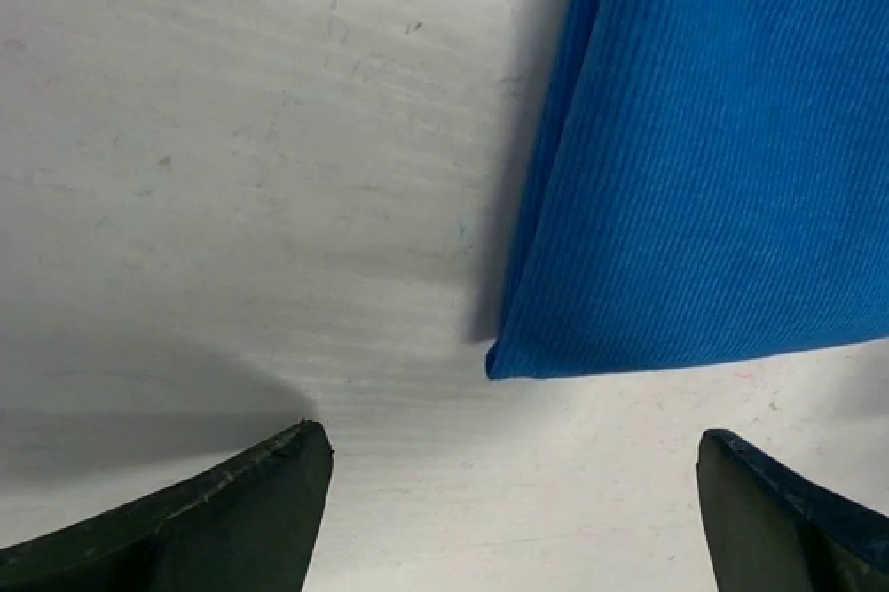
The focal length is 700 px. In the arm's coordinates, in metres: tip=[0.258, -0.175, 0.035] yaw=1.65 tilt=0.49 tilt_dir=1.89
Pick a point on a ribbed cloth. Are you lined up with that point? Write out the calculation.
Ribbed cloth: pixel (815, 140)
Where the gripper would land: (469, 377)
Error right in the picture ≈ 0.066 m
Error up in the picture ≈ 0.054 m
Picture right, in the arm's axes = (cos(yaw), sin(yaw)) = (cos(1.65), sin(1.65)) = (-0.079, 0.997)
Picture up, in the arm's axes = (-sin(yaw), cos(yaw)) = (-0.997, -0.079)
Move = error right × picture right + error up × picture up = 0.066 × (-0.079, 0.997) + 0.054 × (-0.997, -0.079) = (-0.059, 0.062) m
Target = tip + move = (0.258, -0.175) + (-0.059, 0.062) = (0.199, -0.113) m
Length of the move = √((-0.059)² + 0.062²) = 0.086 m
Lined up (within 0.02 m)? 0.086 ≥ 0.02, so no
